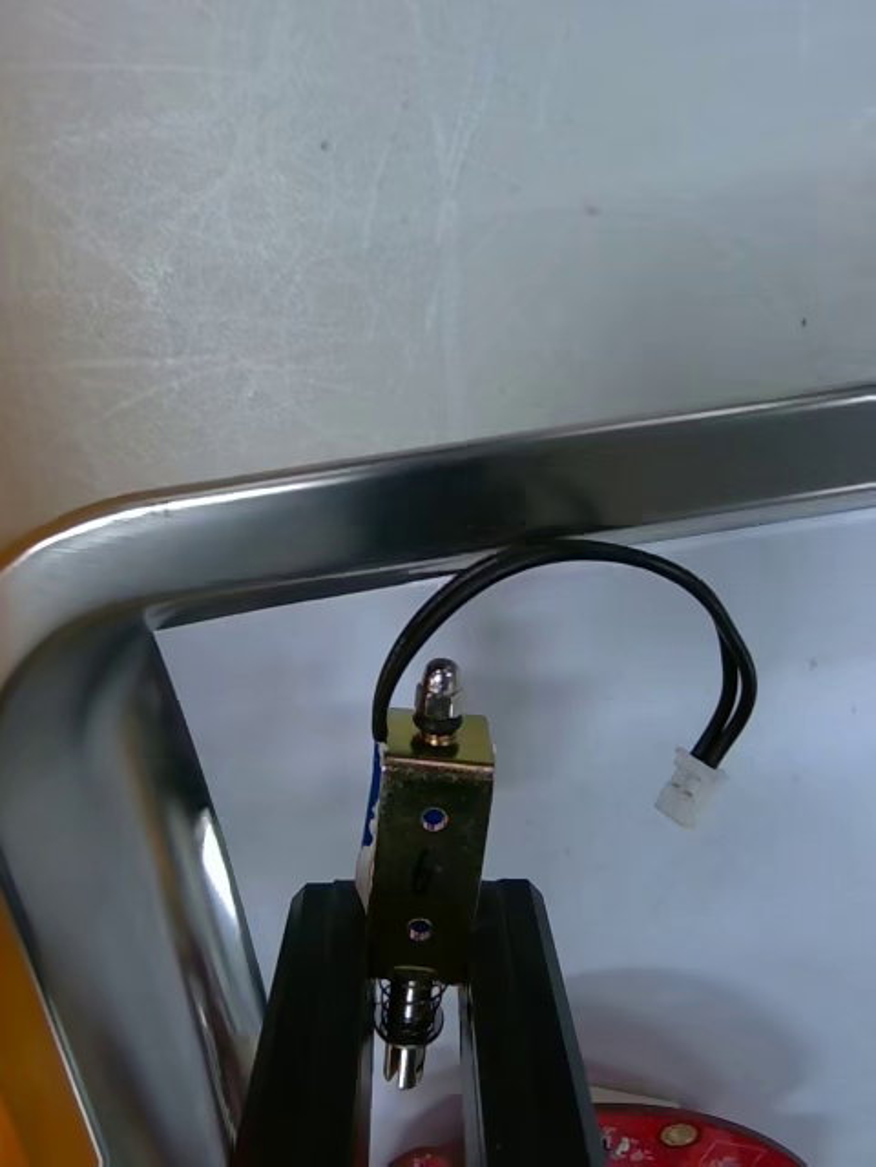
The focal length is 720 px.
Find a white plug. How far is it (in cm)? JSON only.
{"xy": [688, 790], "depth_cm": 12.1}
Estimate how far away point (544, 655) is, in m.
0.114
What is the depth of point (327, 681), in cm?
11.4
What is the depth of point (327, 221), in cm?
10.0
